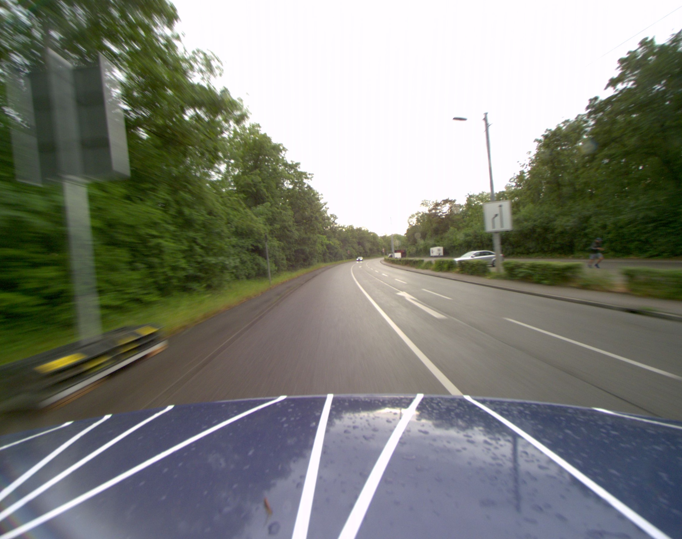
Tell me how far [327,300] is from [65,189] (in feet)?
26.4

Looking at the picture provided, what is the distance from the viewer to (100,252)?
6506mm

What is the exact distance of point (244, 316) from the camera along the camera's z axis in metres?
7.65

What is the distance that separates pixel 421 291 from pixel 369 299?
3084 millimetres

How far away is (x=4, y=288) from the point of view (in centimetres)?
462

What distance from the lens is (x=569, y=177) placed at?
3221 cm

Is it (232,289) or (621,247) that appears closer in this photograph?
(232,289)

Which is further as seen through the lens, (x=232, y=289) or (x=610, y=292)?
(x=232, y=289)

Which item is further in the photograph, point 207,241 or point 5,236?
point 207,241

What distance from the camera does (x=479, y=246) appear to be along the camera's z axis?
51.0m

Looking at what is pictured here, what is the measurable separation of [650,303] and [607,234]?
25.0 meters

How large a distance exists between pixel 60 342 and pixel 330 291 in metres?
9.52

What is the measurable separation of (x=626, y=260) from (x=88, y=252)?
31.8m

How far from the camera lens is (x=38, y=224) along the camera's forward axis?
15.6ft

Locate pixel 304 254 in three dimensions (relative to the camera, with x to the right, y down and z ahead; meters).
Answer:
(-5.40, -2.21, 37.81)

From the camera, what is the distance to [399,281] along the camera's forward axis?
56.1 ft

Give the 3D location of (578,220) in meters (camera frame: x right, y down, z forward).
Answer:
(24.75, -5.10, 28.68)

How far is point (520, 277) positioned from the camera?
42.1ft

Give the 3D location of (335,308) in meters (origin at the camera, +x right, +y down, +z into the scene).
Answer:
(-0.21, 1.27, 8.83)

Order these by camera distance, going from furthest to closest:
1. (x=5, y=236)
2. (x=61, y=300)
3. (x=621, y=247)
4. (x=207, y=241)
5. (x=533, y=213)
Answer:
(x=533, y=213)
(x=621, y=247)
(x=207, y=241)
(x=61, y=300)
(x=5, y=236)

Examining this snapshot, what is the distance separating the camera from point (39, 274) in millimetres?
5348

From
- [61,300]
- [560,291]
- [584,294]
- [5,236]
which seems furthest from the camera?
[560,291]

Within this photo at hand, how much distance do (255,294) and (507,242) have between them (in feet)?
139
